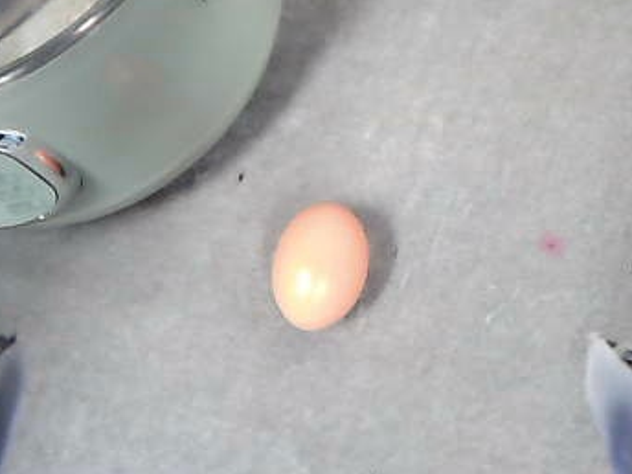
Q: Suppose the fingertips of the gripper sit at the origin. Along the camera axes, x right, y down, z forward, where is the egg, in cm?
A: (-0.2, 0.4, 22.7)
